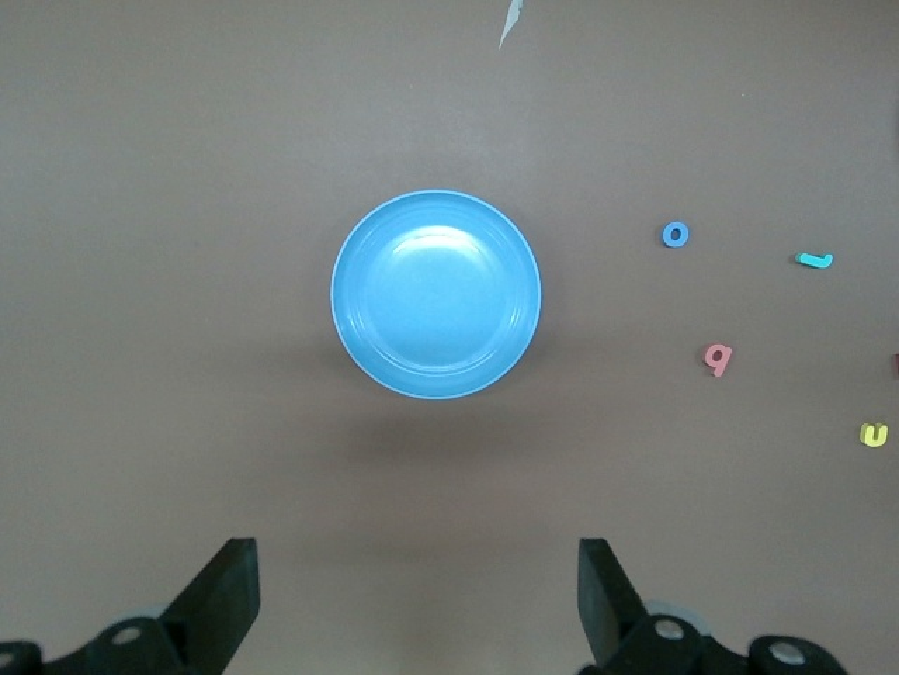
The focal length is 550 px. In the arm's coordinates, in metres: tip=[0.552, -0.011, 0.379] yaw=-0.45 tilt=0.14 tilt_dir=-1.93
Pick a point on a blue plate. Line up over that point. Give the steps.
Blue plate: at (437, 296)
Going straight down, the gripper lands at: (438, 320)
Offset right in the picture ≈ 0.000 m
Offset up in the picture ≈ 0.025 m
Picture right, in the arm's axes = (cos(yaw), sin(yaw)) = (cos(-0.45), sin(-0.45)) = (0.900, -0.435)
Picture up, in the arm's axes = (-sin(yaw), cos(yaw)) = (0.435, 0.900)
Move = offset right × picture right + offset up × picture up = 0.000 × (0.900, -0.435) + 0.025 × (0.435, 0.900) = (0.011, 0.023) m
Goal = tip + move = (0.552, -0.011) + (0.011, 0.023) = (0.563, 0.012) m
Length of the move = √(0.011² + 0.023²) = 0.025 m
Lined up before moving (within 0.02 m)? 0.025 ≥ 0.02, so no
